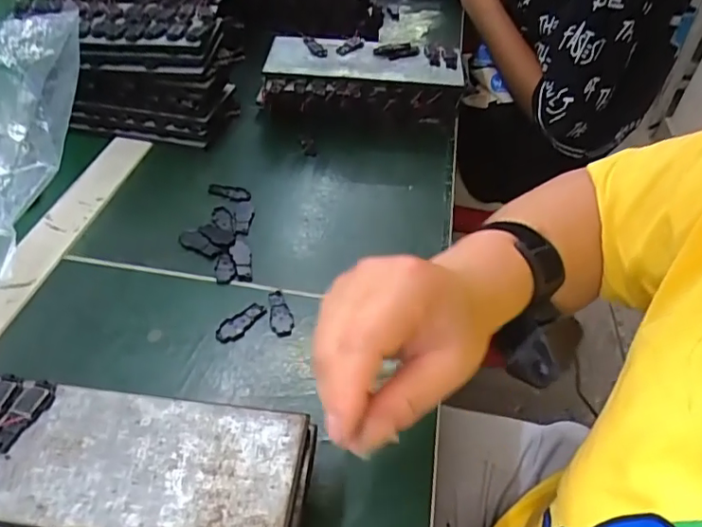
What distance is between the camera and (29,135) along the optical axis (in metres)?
0.460

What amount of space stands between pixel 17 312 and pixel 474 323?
32.2cm

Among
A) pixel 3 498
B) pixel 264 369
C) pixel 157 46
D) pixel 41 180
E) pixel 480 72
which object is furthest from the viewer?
pixel 480 72

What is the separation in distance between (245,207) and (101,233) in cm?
11.8

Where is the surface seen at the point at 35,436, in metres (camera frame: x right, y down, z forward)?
(-0.155, 0.085, 0.269)

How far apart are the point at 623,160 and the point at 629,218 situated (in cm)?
5.0

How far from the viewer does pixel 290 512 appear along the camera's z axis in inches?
9.74

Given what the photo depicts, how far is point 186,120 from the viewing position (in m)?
0.536

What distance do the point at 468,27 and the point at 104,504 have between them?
0.786 m

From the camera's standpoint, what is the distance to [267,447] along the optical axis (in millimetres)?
268

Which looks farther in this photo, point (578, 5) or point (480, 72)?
point (480, 72)

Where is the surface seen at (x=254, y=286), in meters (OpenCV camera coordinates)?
(-0.073, 0.018, 0.413)

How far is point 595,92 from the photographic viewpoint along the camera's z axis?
73.1 cm

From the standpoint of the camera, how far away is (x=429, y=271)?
24.3 cm

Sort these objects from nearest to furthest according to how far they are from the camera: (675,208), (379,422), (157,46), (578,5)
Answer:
(379,422)
(675,208)
(157,46)
(578,5)

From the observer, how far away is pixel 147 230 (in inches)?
17.68

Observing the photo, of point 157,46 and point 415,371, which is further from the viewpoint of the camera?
point 157,46

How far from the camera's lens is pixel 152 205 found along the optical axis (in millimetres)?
480

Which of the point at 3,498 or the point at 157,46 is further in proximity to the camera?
the point at 157,46

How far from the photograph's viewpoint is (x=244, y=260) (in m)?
0.424

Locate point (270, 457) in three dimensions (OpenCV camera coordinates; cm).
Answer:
(-3.9, 9.4, 26.4)

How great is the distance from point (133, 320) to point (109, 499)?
16.0 centimetres

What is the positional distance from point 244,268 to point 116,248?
0.353 ft
